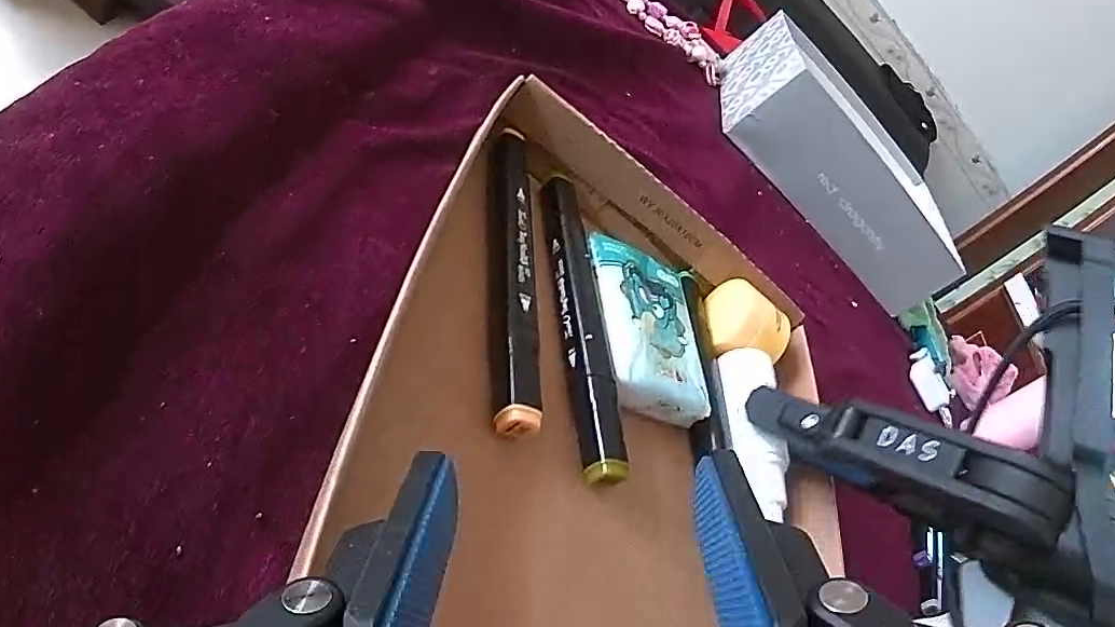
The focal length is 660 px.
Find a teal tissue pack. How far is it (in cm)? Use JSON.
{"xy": [652, 350], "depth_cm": 25.0}
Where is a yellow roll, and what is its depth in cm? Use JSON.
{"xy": [742, 321], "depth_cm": 30.0}
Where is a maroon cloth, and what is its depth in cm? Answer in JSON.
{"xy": [59, 394], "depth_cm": 11.1}
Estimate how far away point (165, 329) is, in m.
0.140
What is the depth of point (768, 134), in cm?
53.4
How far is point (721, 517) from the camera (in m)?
0.097
